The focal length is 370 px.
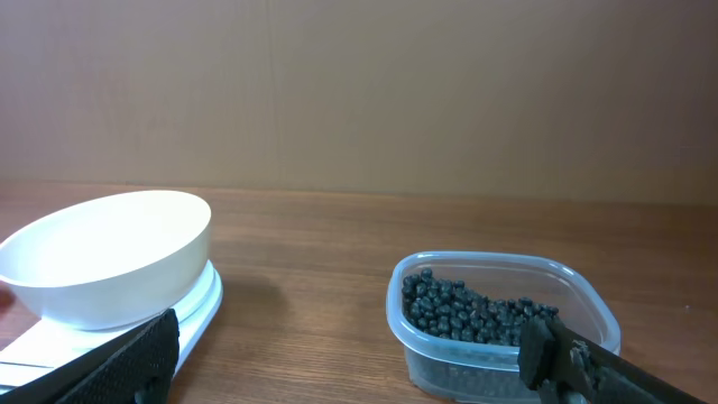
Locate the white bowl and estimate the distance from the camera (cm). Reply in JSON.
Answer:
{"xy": [106, 255], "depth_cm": 37.4}

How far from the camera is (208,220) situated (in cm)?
33.3

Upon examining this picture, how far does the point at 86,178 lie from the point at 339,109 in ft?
1.739

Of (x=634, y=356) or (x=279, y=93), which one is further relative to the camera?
(x=279, y=93)

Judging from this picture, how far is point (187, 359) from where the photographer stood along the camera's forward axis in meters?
0.317

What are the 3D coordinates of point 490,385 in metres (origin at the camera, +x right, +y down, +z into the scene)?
(0.095, 0.129, 0.253)

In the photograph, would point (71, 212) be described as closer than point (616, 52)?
Yes

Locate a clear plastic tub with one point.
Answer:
[504, 370]

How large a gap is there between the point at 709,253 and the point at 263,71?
2.160ft

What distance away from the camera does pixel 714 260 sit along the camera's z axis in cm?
43.5

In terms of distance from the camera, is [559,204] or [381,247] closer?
[381,247]

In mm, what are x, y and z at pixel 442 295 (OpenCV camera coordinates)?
(69, 75, 287)

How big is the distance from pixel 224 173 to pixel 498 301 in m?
0.526

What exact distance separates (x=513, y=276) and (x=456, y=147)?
1.000 ft

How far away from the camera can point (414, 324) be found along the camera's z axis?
26.9 centimetres

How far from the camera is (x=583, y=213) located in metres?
0.551

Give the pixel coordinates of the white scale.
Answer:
(185, 320)

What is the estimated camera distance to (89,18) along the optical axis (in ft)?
1.887

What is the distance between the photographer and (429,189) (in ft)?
2.045

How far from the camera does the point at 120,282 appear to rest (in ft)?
0.860
